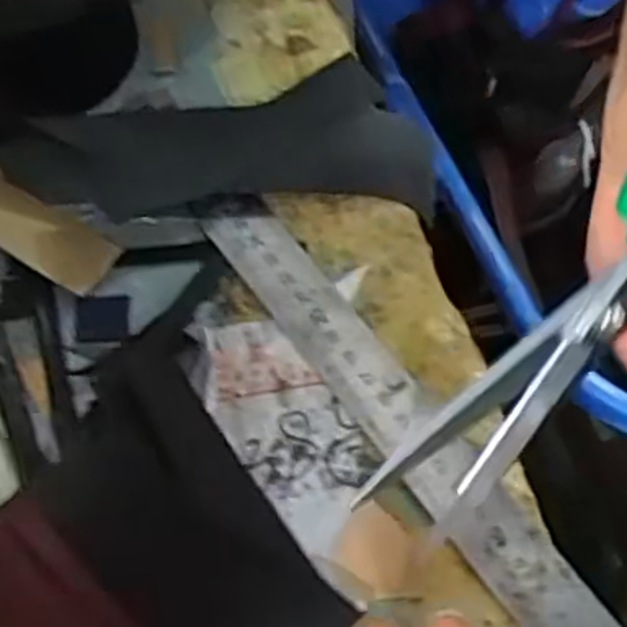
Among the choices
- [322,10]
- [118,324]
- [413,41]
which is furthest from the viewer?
[413,41]

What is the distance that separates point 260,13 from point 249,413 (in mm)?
182

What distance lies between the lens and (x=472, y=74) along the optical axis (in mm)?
629

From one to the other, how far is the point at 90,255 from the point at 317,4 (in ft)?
0.51

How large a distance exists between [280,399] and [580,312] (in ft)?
0.43

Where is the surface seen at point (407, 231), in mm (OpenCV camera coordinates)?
(36, -31, 346)

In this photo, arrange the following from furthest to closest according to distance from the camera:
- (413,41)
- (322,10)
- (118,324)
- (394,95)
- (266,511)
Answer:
(413,41)
(394,95)
(322,10)
(118,324)
(266,511)

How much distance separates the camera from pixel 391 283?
334 millimetres

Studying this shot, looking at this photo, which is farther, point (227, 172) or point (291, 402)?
point (227, 172)

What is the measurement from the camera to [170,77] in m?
0.38

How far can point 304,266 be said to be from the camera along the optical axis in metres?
0.34

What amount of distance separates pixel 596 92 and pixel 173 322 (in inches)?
17.01

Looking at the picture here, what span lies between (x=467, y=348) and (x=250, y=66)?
0.15 metres

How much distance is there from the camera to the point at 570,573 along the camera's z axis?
28.1cm

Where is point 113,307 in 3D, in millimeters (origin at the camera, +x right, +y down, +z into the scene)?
(-70, -2, 330)

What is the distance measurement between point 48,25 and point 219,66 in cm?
7.0

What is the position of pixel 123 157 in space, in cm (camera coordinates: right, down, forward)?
(-7.0, -5.8, 34.5)

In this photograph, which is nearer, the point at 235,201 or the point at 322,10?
the point at 235,201

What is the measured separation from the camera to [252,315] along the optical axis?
12.92 inches

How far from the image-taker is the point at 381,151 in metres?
0.36

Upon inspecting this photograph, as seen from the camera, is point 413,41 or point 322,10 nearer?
point 322,10

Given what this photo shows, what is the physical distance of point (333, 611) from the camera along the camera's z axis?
275mm

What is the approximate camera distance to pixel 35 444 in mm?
300
